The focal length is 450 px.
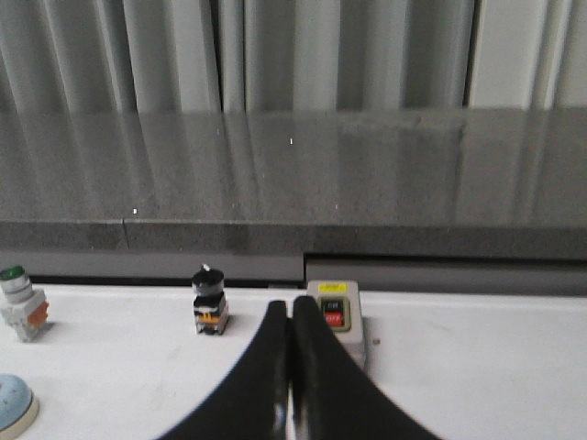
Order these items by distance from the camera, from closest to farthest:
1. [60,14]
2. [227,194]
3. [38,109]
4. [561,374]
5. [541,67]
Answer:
[561,374]
[227,194]
[541,67]
[60,14]
[38,109]

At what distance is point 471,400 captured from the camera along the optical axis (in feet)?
1.331

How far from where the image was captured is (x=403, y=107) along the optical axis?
1127mm

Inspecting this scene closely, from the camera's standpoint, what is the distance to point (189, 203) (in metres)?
0.602

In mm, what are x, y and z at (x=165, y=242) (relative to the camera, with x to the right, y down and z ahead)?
(-155, 41, 561)

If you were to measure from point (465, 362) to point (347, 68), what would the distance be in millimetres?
841

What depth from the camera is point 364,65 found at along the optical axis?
1143 mm

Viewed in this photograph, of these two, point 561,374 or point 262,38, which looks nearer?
point 561,374

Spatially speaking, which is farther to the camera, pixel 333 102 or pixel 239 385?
pixel 333 102

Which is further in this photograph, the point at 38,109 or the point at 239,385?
the point at 38,109

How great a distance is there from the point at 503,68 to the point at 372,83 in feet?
0.982

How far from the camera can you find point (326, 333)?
9.3 centimetres

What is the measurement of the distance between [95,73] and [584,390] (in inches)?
47.76

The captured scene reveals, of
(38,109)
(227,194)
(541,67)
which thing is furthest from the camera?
(38,109)

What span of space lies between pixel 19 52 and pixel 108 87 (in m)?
0.233

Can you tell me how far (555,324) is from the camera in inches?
19.62

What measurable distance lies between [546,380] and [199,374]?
0.328 meters

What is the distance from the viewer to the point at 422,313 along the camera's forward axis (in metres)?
0.525

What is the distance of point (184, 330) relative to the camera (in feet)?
1.676

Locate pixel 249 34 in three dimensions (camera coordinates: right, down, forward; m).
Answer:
(-0.097, -0.411, 1.066)

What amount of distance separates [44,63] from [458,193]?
1.102m

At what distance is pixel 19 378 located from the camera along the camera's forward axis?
41.4 centimetres

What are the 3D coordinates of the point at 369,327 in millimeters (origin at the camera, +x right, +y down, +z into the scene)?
(88, 132, 505)
